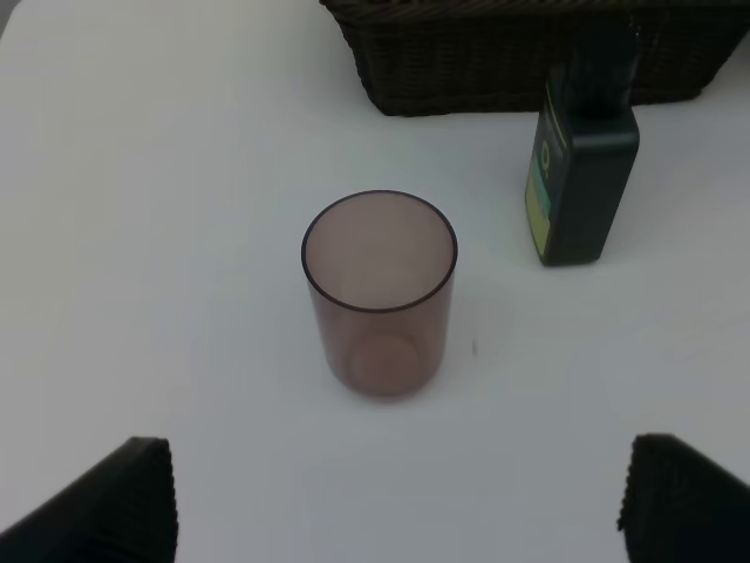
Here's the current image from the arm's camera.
Does a push to the right in the image carry the mauve cup away from or toward the bottle at (583, 177)?
toward
If my eyes are on the mauve cup and I'm where the camera is, should I glance right or left to spot the bottle at (583, 177)?
right
Suppose a haze effect is added that grows stronger toward the top of the picture; which of the bottle at (583, 177) or the mauve cup looks hazier?
the bottle
Does a band rising from the image's bottom edge touch the bottle at (583, 177) before it touches the mauve cup?
no
